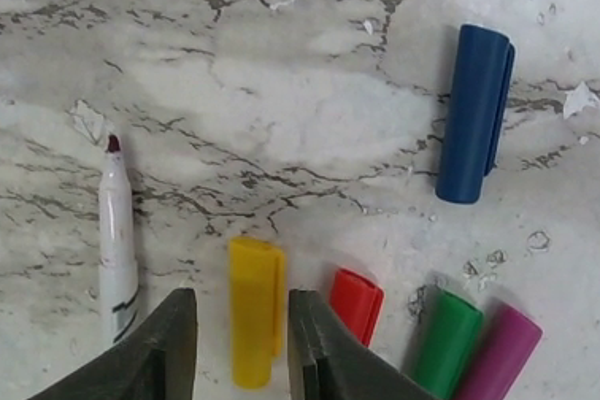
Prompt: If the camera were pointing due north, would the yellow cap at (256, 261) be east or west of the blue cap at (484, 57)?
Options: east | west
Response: west

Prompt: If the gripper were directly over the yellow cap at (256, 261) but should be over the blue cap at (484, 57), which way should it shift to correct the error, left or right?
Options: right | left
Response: right

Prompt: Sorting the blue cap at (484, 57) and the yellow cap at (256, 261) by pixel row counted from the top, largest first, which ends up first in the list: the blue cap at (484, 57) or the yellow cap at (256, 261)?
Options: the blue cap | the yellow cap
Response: the yellow cap

